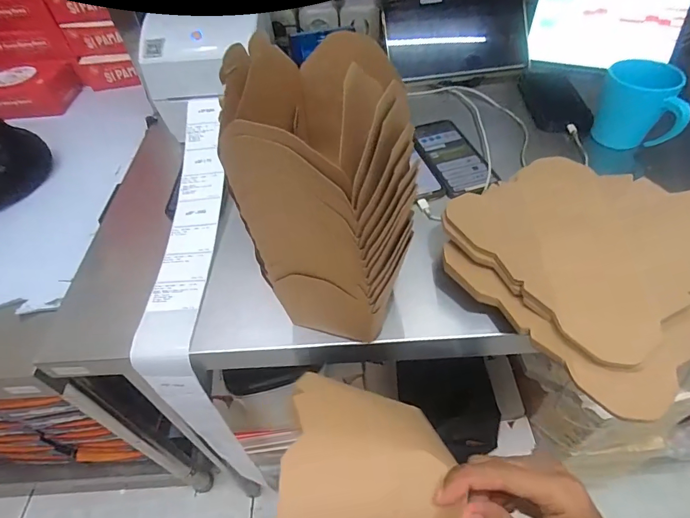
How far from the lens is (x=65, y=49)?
89.1 cm

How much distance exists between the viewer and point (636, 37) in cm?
79.8

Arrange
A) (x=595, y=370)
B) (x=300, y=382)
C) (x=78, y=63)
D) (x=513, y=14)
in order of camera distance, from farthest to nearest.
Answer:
(x=78, y=63) → (x=513, y=14) → (x=595, y=370) → (x=300, y=382)

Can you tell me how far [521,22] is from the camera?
75.8cm

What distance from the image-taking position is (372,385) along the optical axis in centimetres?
79.0

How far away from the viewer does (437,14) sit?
76.5 cm

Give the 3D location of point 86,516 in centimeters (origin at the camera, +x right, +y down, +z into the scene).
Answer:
(-73.5, 73.2, 117.8)

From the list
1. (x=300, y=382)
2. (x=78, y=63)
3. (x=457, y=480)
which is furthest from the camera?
(x=78, y=63)

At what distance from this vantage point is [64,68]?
0.907 meters

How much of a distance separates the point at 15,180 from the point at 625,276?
0.877m

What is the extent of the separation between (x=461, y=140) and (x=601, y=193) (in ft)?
0.697

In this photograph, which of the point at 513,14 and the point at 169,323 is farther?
the point at 513,14

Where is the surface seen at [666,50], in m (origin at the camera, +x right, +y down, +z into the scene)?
(0.584, -0.378, 0.754)

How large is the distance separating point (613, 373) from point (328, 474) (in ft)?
0.924

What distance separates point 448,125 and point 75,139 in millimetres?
696

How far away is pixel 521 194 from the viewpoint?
543 millimetres

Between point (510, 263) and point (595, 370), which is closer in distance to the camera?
point (595, 370)

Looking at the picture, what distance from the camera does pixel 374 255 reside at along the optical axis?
31.3cm

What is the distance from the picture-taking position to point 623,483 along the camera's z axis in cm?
103.6

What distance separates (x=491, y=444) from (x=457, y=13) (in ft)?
2.517

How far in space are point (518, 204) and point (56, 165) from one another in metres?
0.778

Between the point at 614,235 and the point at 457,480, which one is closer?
the point at 457,480

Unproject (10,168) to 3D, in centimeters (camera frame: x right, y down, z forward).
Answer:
(-54.3, -14.6, 67.2)
